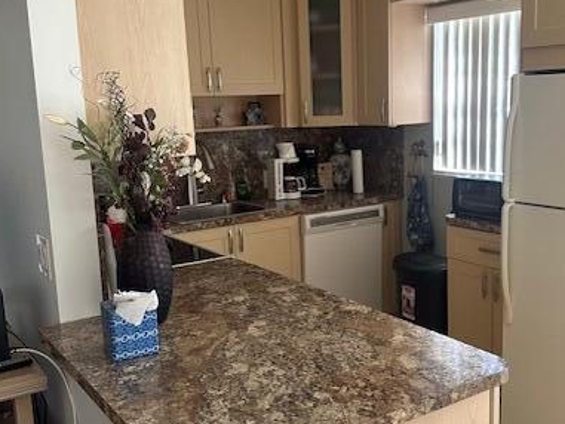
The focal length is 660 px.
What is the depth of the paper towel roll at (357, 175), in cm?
426.2
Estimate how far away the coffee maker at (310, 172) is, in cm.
432.8
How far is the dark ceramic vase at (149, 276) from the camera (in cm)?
169.7
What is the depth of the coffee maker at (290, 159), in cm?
412.1
